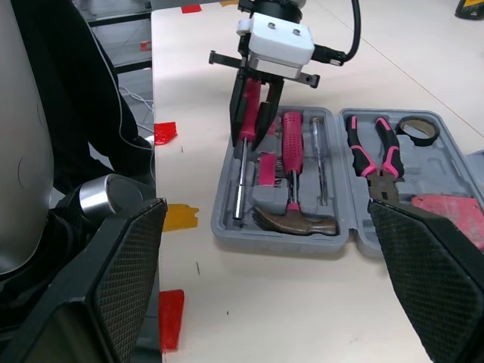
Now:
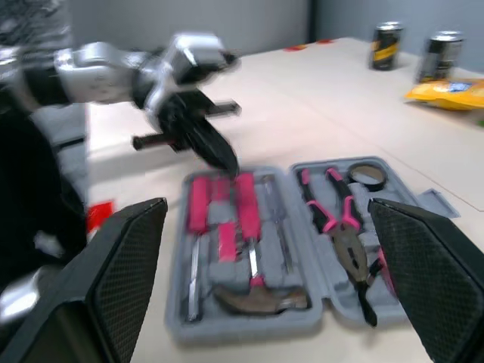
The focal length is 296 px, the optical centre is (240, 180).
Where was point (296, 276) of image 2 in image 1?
[329, 208]
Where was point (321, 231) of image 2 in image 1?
[358, 174]
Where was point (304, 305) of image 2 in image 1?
[332, 232]
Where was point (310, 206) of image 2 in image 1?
[352, 150]
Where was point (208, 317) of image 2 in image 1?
[247, 227]
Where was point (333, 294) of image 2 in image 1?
[361, 227]
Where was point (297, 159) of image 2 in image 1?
[350, 104]
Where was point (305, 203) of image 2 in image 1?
[349, 146]
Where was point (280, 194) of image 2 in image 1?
[326, 135]
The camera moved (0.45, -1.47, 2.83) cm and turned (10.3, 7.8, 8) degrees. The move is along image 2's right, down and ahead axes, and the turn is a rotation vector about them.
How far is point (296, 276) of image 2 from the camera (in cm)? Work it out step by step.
Match in image 1: (329, 208)
Lens distortion: small
Without the rotation = (329, 208) rotated by (-10.3, -7.8, -8) degrees = (295, 251)
Shift in y = 251 - 276 = -25 px
Pixels from centre = 251 - 180 = 71 px
Depth = (focal length * move down - pixels from centre * move ahead) / shift = (296 * (-1.47) - 71 * 2.83) / (-25) = (-435.12 - 200.93) / (-25) = -636.05 / (-25) = 25.4 cm
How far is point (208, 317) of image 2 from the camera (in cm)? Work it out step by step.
Match in image 1: (247, 227)
Lens distortion: small
Without the rotation = (247, 227) rotated by (-10.3, -7.8, -8) degrees = (217, 285)
Shift in y = 285 - 317 = -32 px
Pixels from centre = 285 - 180 = 105 px
Depth = (focal length * move down - pixels from centre * move ahead) / shift = (296 * (-1.47) - 105 * 2.83) / (-32) = (-435.12 - 297.15) / (-32) = -732.27 / (-32) = 22.9 cm
